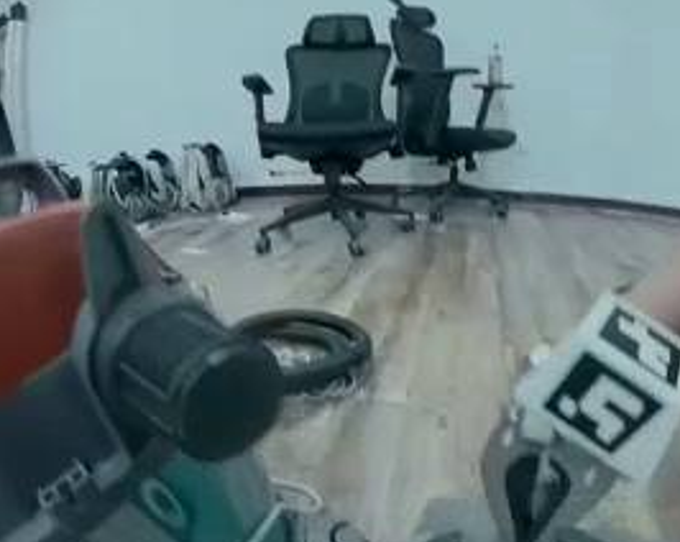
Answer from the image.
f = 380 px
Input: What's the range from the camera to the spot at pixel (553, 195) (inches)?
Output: Estimated at 92.3in.
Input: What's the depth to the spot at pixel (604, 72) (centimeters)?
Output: Approximately 199.0cm.
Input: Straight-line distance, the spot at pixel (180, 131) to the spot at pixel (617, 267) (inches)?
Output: Somewhere around 119.2in.
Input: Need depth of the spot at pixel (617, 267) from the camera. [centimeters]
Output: Approximately 122.8cm.
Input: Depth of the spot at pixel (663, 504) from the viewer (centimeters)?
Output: It's roughly 33.7cm from the lens.
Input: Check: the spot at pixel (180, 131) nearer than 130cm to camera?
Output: No
